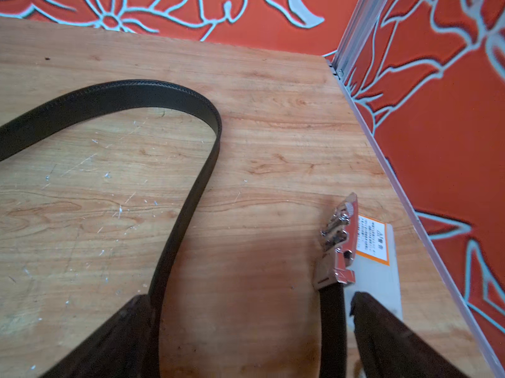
Give the distance from the end effector fingertips to the buckle at pixel (340, 232). [cm] Answer in a sentence.
Answer:
The distance separating the buckle at pixel (340, 232) from the fingertips is 11 centimeters.
